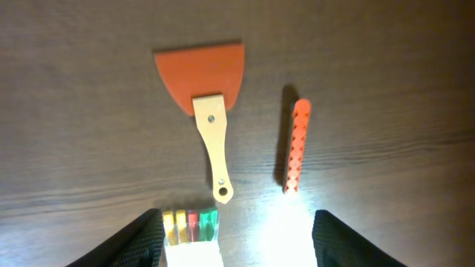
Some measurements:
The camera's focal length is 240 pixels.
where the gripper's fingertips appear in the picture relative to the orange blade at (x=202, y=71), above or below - Below
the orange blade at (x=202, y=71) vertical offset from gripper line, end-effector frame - Up: 2.2 centimeters
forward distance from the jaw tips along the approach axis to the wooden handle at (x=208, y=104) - 18.4 centimeters
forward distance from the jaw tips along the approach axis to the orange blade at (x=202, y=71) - 19.8 centimeters
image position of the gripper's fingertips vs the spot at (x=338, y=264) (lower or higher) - Higher
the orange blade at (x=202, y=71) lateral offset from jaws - Left: 3.8 centimeters
